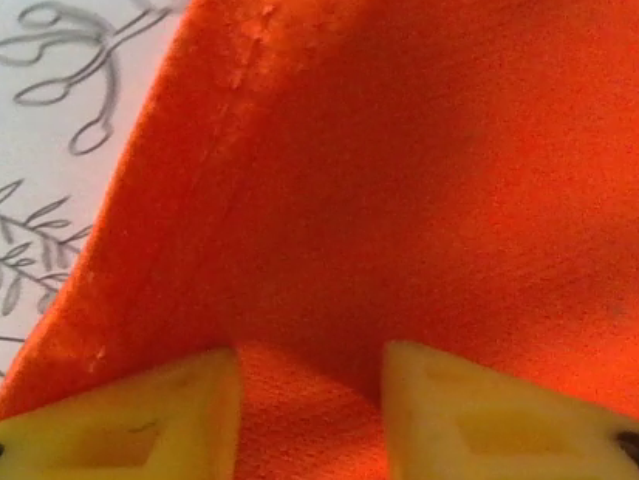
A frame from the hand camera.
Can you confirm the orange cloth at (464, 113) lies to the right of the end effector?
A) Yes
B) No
A
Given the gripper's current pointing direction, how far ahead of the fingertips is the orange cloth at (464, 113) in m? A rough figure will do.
0.01 m
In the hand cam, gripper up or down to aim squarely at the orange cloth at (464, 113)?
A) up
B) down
A
